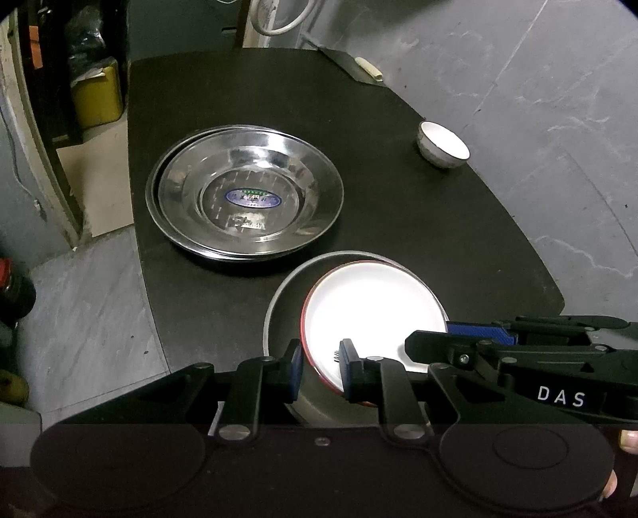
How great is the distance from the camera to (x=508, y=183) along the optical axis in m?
0.391

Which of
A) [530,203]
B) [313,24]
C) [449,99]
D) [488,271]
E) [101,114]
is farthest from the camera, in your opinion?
[101,114]

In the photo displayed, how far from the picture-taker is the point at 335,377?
0.146 m

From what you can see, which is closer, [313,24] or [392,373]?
[392,373]

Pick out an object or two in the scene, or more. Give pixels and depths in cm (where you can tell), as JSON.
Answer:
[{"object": "table", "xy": [458, 238], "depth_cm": 32.6}, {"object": "small white bowl", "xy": [443, 143]}, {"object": "shallow grey-rimmed steel dish", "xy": [279, 302]}]

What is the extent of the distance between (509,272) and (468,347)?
0.893ft

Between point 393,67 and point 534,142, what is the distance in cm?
32.4

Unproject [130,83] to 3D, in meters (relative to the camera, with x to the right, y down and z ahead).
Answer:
(-0.305, -0.300, 0.328)

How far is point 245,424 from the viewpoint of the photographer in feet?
0.192

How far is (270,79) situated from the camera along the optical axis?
0.410 metres

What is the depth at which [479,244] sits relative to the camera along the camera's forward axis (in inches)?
13.18

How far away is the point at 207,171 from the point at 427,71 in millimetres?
445

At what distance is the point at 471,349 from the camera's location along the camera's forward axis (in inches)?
4.62

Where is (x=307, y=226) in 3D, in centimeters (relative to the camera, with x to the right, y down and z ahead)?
(-1.3, -3.7, 24.0)

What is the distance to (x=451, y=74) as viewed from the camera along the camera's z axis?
0.395m

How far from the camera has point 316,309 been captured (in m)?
0.166

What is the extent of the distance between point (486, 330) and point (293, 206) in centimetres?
18.9

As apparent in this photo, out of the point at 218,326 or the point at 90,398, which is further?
the point at 90,398
